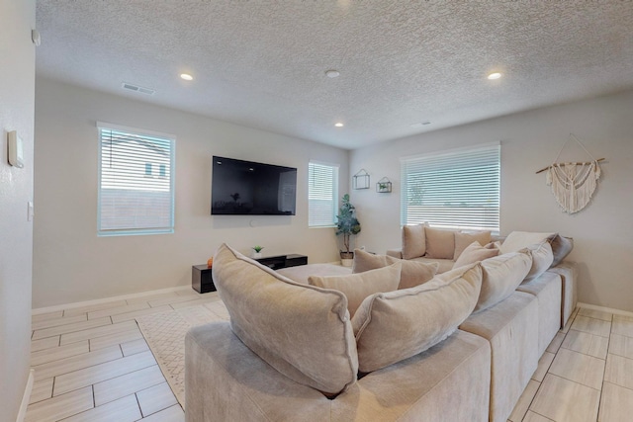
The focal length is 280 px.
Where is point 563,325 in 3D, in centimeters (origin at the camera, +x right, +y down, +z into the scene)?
(241, 112, 271)

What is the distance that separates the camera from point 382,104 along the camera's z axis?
3531 mm

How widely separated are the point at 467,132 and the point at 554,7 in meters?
2.61

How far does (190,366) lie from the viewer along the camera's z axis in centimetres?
123

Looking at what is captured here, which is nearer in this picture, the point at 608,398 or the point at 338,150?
the point at 608,398

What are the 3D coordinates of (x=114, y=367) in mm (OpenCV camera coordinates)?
(-1494, 1154, 2055)

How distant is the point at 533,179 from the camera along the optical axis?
3.75 m

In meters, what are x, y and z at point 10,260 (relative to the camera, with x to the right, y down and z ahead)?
(-1.37, 0.22, 1.25)

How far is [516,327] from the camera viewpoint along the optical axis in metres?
1.48

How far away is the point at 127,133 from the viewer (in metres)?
3.51

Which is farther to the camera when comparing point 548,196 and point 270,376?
point 548,196

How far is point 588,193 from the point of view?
332cm

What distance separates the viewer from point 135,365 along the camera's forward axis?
6.82 ft

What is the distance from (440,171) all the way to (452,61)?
2412 millimetres

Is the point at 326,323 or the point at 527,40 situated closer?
the point at 326,323

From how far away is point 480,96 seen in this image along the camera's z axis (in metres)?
3.27

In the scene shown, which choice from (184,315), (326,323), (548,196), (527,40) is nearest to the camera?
(326,323)

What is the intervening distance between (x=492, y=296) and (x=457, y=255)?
99.2 inches

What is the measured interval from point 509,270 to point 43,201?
14.2ft

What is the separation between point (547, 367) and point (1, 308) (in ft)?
10.6

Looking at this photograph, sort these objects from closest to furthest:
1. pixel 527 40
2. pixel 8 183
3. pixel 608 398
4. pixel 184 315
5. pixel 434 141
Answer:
pixel 8 183 → pixel 608 398 → pixel 527 40 → pixel 184 315 → pixel 434 141

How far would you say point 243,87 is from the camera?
3.10m

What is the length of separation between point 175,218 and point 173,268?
2.25ft
